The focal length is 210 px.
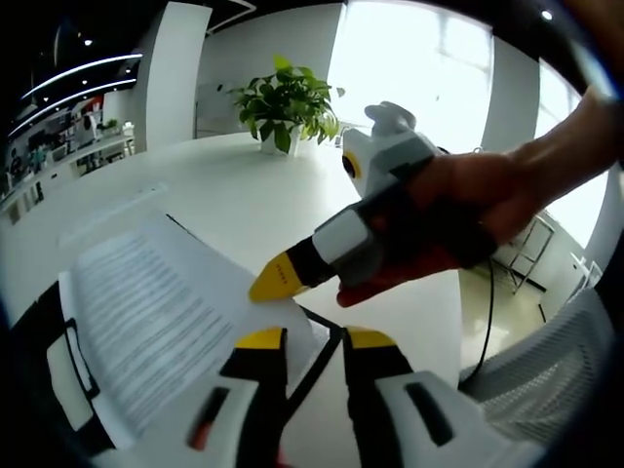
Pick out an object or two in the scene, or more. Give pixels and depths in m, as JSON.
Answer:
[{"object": "page", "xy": [147, 322], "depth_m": 0.122}]

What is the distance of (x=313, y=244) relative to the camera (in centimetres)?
12.6

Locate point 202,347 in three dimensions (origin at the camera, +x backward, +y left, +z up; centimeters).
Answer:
(-12.2, 8.6, -8.6)

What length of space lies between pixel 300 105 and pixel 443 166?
1.729ft

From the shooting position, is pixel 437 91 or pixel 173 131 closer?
pixel 437 91

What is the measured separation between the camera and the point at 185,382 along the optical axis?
94 millimetres

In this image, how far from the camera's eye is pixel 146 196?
1.044ft

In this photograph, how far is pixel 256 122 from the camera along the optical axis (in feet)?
1.90

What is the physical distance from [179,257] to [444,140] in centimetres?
230.8

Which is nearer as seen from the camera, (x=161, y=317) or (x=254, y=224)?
(x=161, y=317)

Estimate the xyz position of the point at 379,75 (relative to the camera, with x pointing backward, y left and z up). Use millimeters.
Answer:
(-1629, -690, 1690)

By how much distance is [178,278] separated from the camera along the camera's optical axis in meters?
0.17

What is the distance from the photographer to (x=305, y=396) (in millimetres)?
116

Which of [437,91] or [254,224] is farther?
[437,91]

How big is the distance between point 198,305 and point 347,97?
240.9 cm

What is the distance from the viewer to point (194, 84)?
1833 mm

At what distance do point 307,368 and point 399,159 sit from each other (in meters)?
0.17

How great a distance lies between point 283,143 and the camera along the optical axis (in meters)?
0.59
